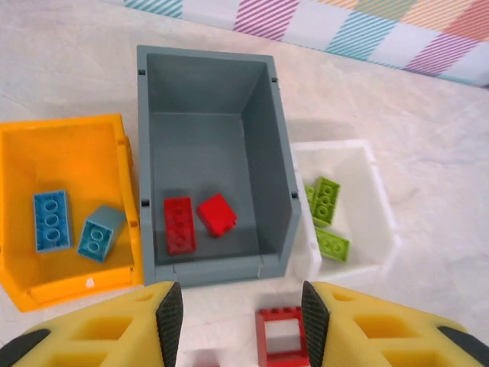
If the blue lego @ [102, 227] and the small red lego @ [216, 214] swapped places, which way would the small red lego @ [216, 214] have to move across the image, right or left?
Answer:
left
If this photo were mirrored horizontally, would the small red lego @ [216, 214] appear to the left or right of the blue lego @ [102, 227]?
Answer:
left
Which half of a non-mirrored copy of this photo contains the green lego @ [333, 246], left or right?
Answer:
right
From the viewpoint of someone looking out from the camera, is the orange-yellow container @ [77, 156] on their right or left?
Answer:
left
